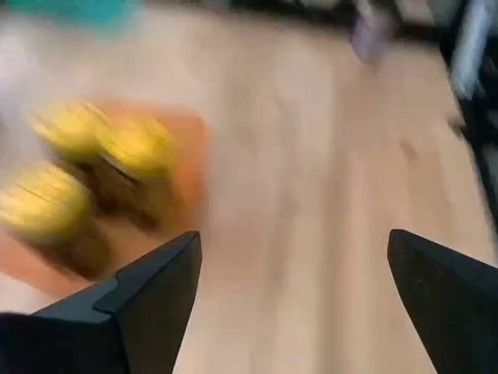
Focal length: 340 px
Lateral offset, tool tip to the yellow-lidded spice jar at (40, 206) (cm)? left: 15.1
The yellow-lidded spice jar at (40, 206) is how far from the camera (cm)? Digits only. 21.6
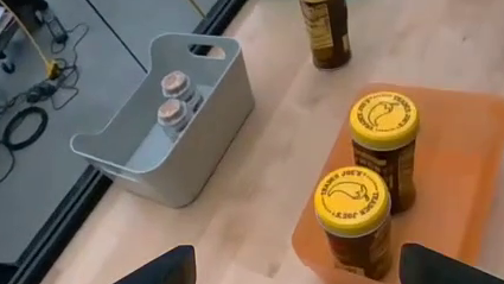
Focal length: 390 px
Lateral offset, tool tip to the grey bin at (160, 166) (cm)? left: 10.2
The grey bin at (160, 166) is how far from the camera (cm)? Digits only. 36.6
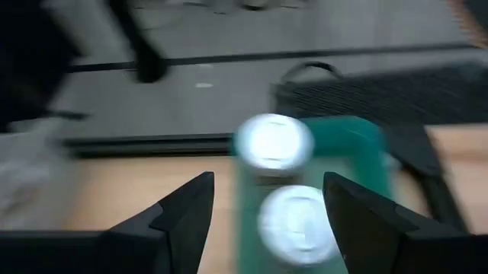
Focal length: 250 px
Lateral offset, tool tip to the teal tray at (348, 137) (cm)? right: 8.9
The teal tray at (348, 137) is how far from the camera (cm)? Digits only. 24.3
